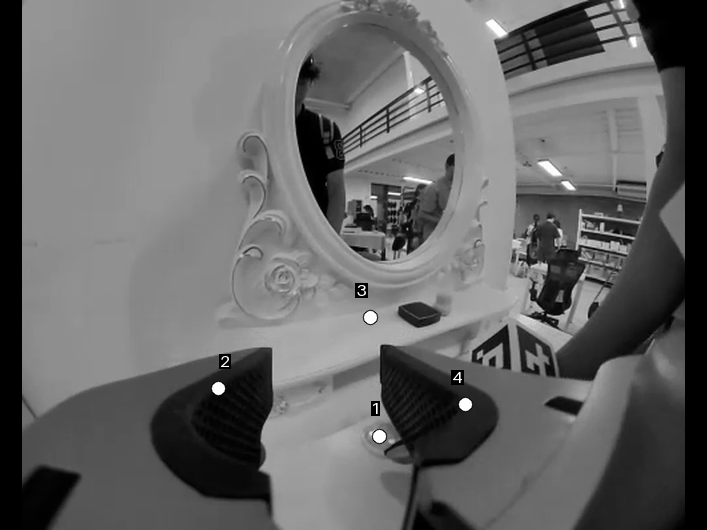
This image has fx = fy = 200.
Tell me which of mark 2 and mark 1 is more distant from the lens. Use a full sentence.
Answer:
Comparing mark 2 with mark 1, the object at greater depth is mark 1.
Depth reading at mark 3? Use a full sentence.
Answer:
Relative to the camera, mark 3 sits at a depth of 0.41 m.
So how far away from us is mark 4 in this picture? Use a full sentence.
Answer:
Mark 4 appears at a camera distance of 0.04 m.
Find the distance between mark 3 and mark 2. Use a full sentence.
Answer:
The vector from mark 3 to mark 2 has a length of 0.38 m.
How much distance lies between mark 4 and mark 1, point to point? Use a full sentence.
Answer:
distance from mark 4 to mark 1 is roughly 0.30 m
